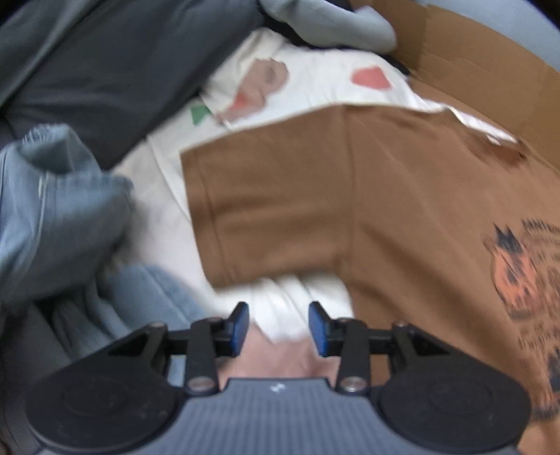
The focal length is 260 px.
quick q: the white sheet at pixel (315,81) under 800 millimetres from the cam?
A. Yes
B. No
A. Yes
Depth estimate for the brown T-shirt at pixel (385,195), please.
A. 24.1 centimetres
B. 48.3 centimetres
A. 24.1 centimetres
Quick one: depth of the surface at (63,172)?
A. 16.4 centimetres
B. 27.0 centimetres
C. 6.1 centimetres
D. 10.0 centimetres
A. 16.4 centimetres
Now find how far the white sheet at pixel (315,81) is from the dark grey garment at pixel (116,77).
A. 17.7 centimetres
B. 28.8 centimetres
B. 28.8 centimetres
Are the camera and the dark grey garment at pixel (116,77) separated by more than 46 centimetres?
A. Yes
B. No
B. No
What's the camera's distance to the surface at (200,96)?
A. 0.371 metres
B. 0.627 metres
A. 0.371 metres
